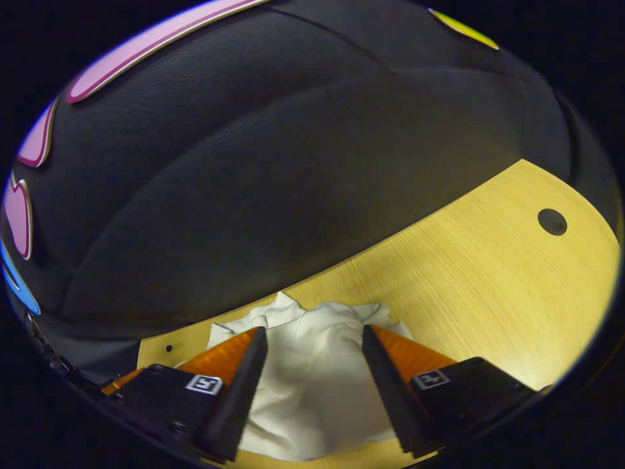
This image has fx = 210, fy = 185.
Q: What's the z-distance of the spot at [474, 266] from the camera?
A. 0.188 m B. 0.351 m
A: A
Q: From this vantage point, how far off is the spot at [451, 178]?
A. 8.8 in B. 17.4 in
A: A
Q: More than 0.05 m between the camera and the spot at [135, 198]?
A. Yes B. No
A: A
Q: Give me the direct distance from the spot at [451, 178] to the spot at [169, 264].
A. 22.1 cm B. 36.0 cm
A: B
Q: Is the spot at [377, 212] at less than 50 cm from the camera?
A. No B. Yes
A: B
